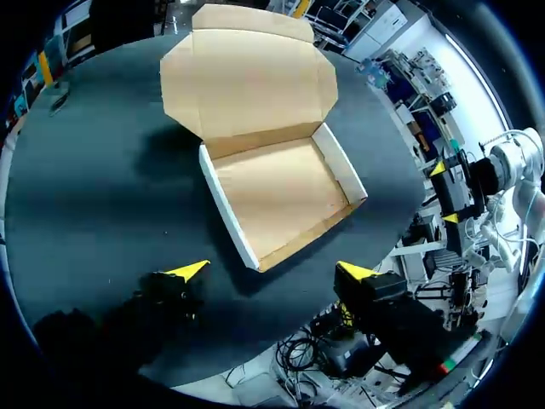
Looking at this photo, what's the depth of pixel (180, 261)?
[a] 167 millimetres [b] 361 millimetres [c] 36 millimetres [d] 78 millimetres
[a] 167 millimetres
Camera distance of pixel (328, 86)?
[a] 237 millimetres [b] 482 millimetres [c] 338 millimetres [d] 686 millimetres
[a] 237 millimetres
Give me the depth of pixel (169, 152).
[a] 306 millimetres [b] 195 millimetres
[b] 195 millimetres
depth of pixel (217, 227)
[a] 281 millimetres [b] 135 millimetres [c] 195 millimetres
[c] 195 millimetres
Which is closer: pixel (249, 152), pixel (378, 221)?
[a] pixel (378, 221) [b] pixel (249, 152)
[b] pixel (249, 152)
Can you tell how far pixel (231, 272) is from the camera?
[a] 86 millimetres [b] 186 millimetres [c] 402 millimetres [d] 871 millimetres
[b] 186 millimetres
